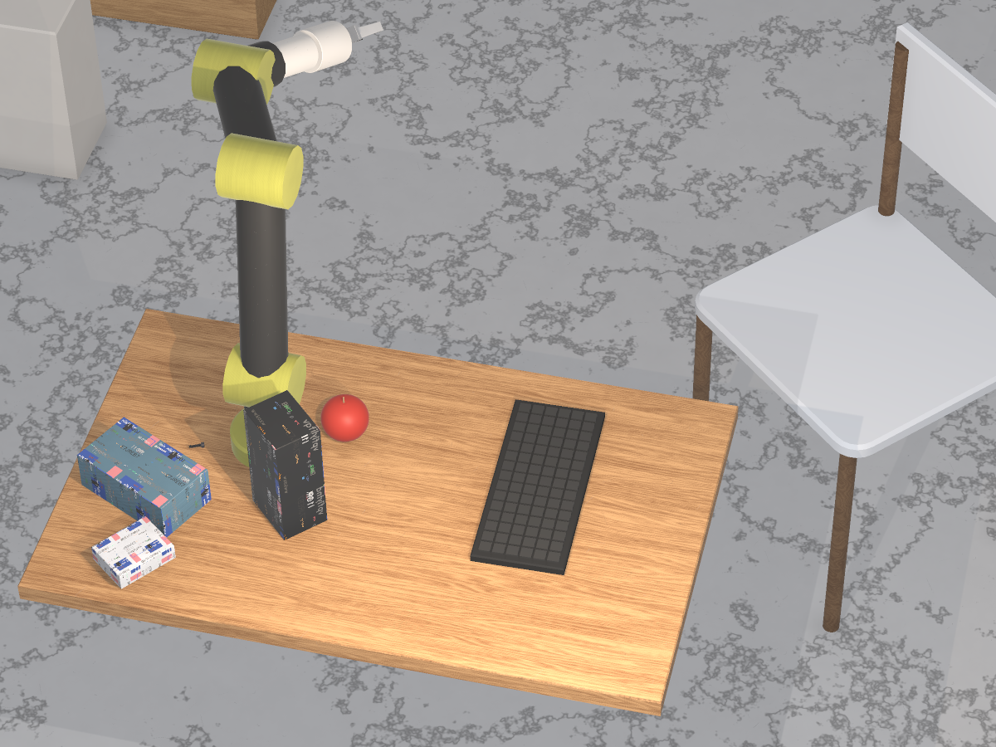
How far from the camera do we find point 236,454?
4254 mm

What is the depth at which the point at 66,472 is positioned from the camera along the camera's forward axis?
5368mm

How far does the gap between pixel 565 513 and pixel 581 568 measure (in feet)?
0.29

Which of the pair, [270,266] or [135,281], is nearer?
[270,266]

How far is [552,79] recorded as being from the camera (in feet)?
20.02

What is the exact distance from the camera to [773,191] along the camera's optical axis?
19.229ft

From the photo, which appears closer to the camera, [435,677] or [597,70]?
[435,677]

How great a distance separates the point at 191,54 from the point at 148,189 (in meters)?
0.41

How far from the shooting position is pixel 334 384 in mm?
4367

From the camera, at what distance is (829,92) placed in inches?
238.73

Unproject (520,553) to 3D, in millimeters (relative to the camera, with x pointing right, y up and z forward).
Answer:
(31, -243, 4116)

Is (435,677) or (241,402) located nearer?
(241,402)

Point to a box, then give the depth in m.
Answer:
(133, 552), 4.113 m

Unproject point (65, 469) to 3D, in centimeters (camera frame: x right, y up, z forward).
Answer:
(-76.6, -17.0, 537.4)

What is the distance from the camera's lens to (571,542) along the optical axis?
413.6 cm

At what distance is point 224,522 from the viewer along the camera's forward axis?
4.18 m

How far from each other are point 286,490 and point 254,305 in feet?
0.83

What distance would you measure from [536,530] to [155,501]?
52.0 cm
